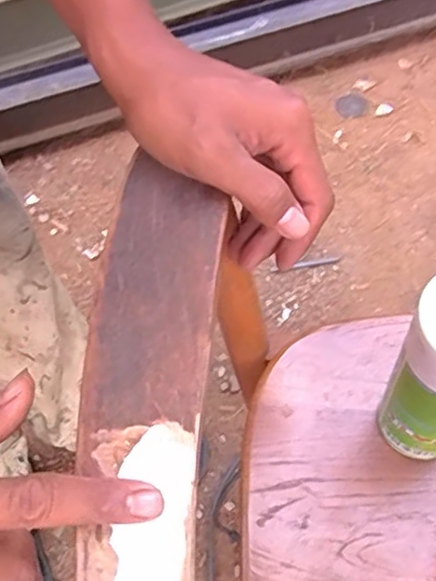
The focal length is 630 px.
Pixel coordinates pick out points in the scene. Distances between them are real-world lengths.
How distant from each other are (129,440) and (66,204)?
110.0 centimetres

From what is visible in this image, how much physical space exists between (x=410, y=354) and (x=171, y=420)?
0.161 meters

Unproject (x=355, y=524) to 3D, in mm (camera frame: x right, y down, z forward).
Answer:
(102, 174, 450)

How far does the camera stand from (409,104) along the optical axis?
1364mm

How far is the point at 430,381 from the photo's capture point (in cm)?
35.0

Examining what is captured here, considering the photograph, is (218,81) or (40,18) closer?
(218,81)

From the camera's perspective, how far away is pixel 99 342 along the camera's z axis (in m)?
0.292

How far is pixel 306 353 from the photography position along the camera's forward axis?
523 mm

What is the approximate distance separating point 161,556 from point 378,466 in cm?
27.8

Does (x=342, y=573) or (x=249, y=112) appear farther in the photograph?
(x=342, y=573)

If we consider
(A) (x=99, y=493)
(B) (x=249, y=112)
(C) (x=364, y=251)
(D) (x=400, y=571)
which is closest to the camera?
(A) (x=99, y=493)

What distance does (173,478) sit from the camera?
252mm

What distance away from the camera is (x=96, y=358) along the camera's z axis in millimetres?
289

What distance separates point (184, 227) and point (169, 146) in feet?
0.130

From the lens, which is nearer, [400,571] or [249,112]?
[249,112]

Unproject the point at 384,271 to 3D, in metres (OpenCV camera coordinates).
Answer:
(0.300, -0.033, 1.115)

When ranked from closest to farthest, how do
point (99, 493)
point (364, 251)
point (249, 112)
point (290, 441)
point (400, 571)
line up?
point (99, 493), point (249, 112), point (400, 571), point (290, 441), point (364, 251)

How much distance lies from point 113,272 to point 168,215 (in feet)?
0.134

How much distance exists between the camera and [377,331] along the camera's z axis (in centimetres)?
52.8

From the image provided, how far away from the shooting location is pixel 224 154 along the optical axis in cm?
30.3

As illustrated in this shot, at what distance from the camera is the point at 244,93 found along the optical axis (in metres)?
0.317

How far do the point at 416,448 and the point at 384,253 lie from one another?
731 mm

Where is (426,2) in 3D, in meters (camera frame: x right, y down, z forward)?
(0.456, -0.625, 1.389)
